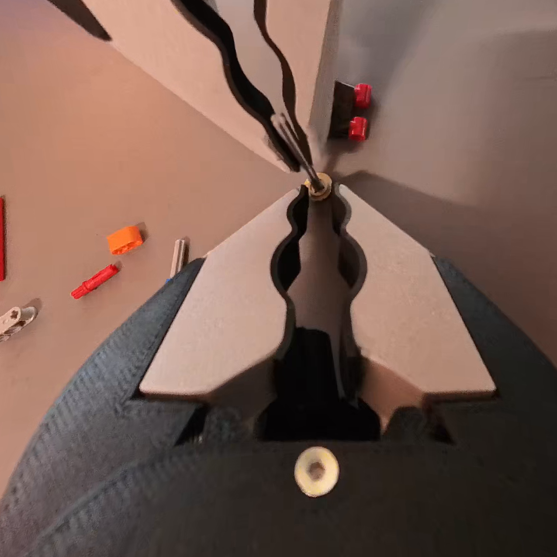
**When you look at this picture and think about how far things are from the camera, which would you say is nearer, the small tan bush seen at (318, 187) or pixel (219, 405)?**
pixel (219, 405)

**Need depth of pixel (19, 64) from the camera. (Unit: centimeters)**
22.2 cm

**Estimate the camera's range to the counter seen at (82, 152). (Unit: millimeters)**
198 mm

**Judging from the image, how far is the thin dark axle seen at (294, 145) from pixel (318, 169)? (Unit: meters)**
0.045 m

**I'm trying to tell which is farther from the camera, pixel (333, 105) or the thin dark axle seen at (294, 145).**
pixel (333, 105)

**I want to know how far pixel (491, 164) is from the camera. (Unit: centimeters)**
12.7 cm

